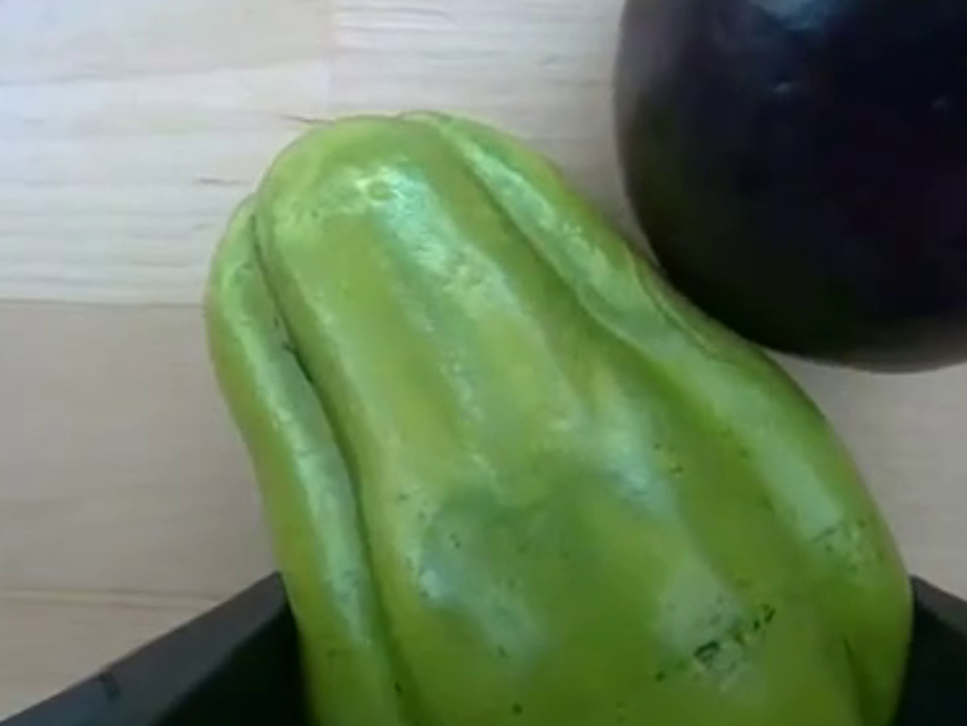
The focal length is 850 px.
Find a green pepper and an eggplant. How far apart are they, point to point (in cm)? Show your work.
Green pepper: at (588, 552), depth: about 8.1 cm
Eggplant: at (929, 154), depth: about 7.2 cm
Offset in the image plane: about 4.5 cm
Depth offset = 8.1 - 7.2 = 0.9 cm
Distance = sqrt(offset in the image plane^2 + depth offset^2) = sqrt(4.5^2 + 0.9^2) = 4.6 cm
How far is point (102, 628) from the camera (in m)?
0.14
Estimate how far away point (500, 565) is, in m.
0.08
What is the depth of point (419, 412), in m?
0.09
